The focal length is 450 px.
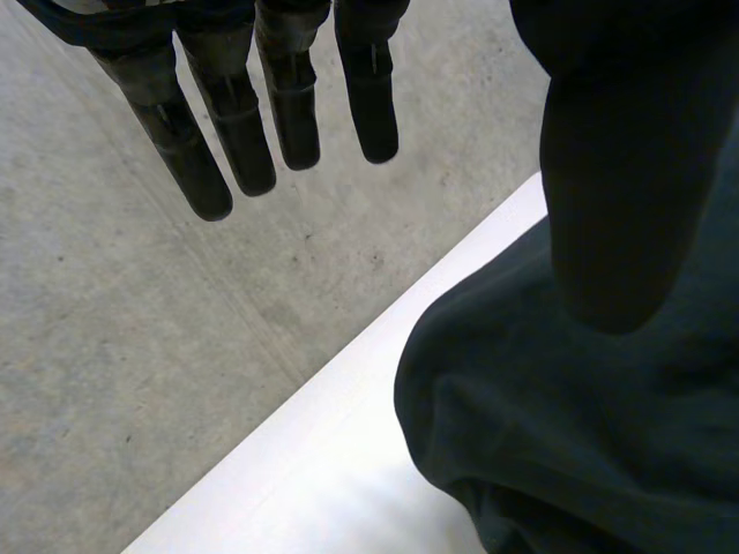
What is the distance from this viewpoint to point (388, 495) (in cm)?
34.9

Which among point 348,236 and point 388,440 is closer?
point 388,440

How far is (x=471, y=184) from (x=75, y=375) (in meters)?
0.686

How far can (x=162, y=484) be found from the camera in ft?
1.841

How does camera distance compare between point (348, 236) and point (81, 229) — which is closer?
point (81, 229)

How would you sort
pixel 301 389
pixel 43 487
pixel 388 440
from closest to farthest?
pixel 388 440, pixel 43 487, pixel 301 389

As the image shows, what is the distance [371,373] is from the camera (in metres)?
0.555

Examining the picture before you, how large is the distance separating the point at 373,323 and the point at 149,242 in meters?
0.336

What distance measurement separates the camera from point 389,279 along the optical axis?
0.744 meters

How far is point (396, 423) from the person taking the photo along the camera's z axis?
0.428 metres

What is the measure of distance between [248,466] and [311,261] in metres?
0.293

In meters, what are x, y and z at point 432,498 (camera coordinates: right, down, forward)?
(0.044, 0.155, 0.321)

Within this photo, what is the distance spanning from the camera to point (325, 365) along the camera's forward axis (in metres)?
0.678

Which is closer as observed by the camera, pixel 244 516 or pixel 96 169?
pixel 244 516

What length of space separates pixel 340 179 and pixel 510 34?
52.6 cm

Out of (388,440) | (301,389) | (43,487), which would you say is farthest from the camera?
(301,389)

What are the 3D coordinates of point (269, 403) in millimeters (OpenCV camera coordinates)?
(-141, 172, 634)

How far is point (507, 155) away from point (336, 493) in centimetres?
73.2

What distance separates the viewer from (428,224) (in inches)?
31.12

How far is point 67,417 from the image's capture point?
51.7 cm

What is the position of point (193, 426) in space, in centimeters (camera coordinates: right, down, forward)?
(-22.9, 18.8, 58.3)

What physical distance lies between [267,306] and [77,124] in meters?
0.321

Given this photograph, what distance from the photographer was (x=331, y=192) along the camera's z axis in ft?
2.302
